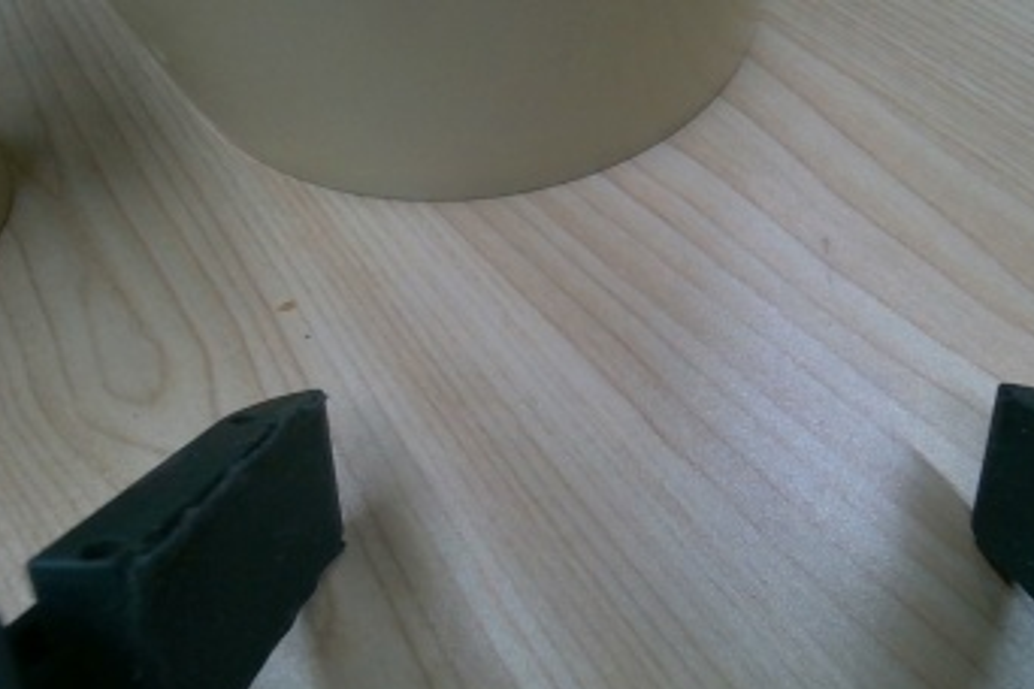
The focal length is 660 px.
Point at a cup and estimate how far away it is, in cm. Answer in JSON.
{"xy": [403, 98], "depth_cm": 10.0}
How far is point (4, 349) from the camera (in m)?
0.11
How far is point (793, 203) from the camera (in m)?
0.12
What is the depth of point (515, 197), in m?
0.12
